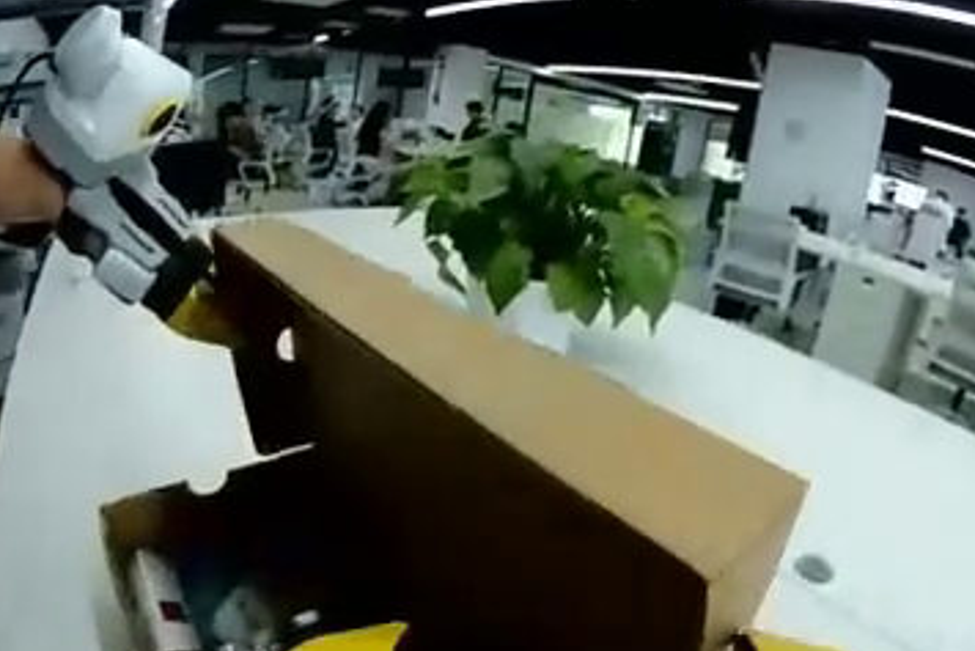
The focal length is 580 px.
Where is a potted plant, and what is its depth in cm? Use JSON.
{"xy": [558, 234], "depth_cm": 63.3}
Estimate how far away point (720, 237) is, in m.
3.284
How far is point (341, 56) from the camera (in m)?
5.500
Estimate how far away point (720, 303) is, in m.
3.553
